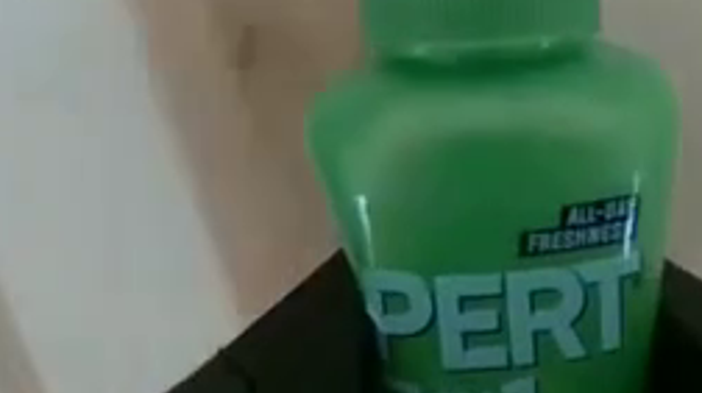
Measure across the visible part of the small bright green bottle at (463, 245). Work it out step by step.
Actual size ~ 2.9 cm
Endpoints: (344, 245), (664, 245)
Size in the image = 664 - 344 = 320 px
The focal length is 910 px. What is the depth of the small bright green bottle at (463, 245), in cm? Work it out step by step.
Depth = focal length * actual size / size in the image = 910 * 2.9 / 320 = 8.2 cm
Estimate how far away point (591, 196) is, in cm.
7.8
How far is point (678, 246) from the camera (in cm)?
11.4
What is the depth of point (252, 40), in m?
0.115
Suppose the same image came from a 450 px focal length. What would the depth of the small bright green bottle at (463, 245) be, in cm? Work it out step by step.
Depth = focal length * actual size / size in the image = 450 * 2.9 / 320 = 4.1 cm
